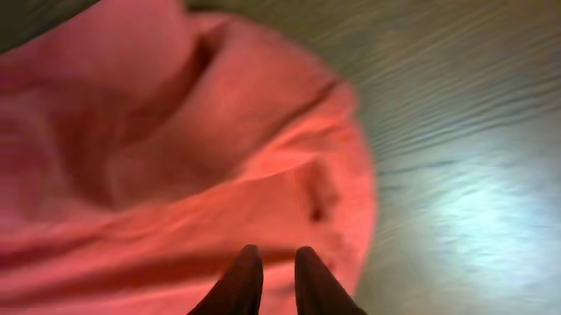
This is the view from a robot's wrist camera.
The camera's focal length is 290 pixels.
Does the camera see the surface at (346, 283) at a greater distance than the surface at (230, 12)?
yes
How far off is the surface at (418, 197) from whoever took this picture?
17.0 cm
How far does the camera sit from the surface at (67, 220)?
17.6 cm
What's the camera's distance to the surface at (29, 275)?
19.0 cm
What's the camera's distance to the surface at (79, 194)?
16.9 cm
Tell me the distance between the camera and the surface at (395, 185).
16.9 cm
